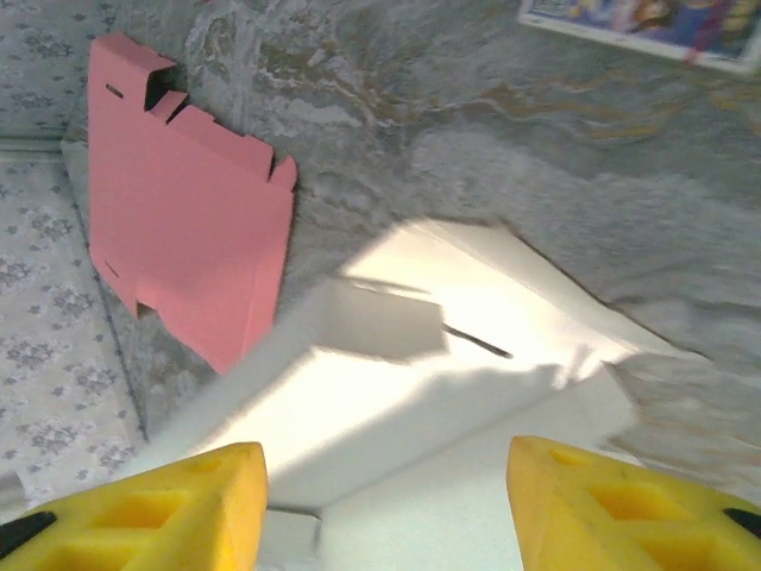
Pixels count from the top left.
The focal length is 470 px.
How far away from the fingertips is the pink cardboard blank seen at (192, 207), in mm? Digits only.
366
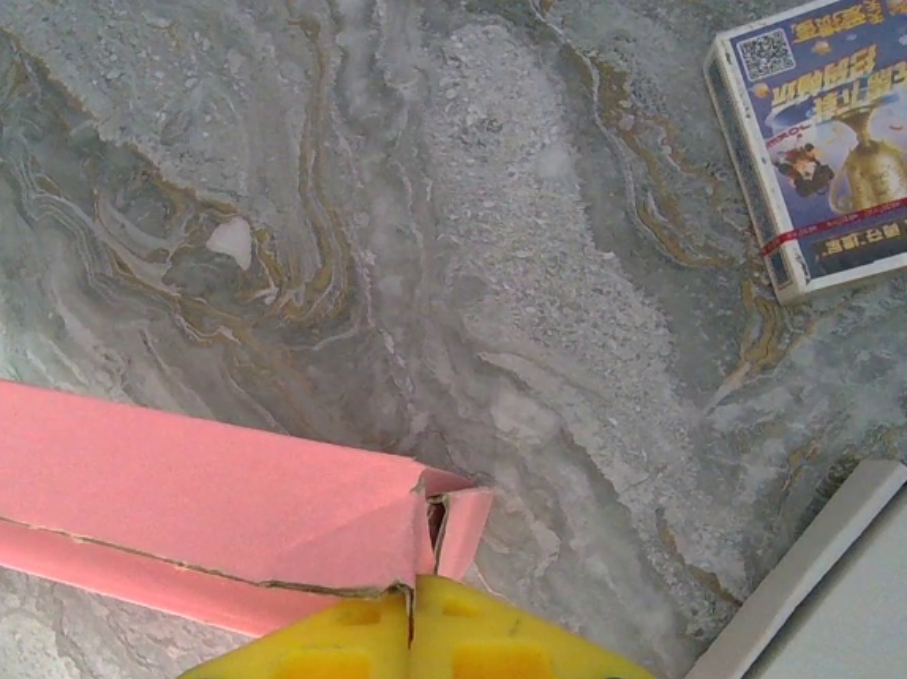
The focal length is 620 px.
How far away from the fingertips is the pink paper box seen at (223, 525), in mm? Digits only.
31
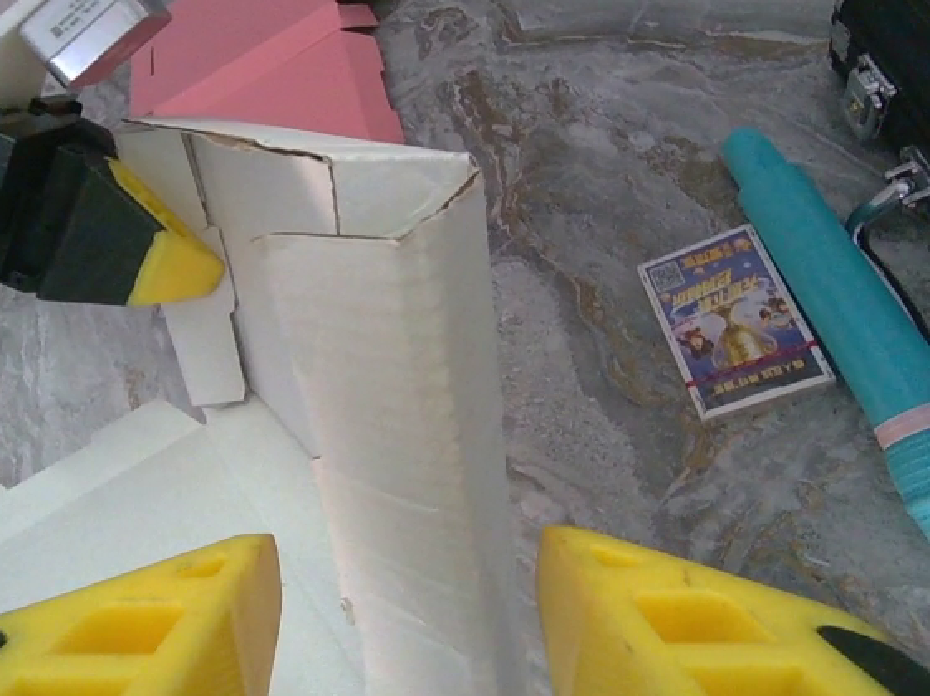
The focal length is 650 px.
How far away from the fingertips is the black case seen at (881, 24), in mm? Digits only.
334
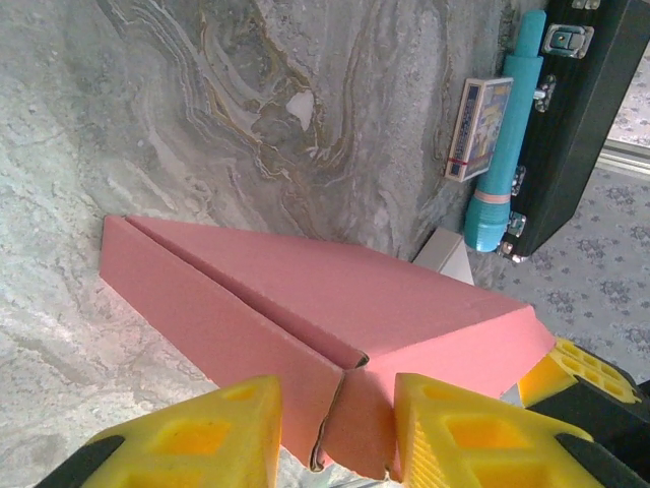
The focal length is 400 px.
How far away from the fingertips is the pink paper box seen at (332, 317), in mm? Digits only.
26
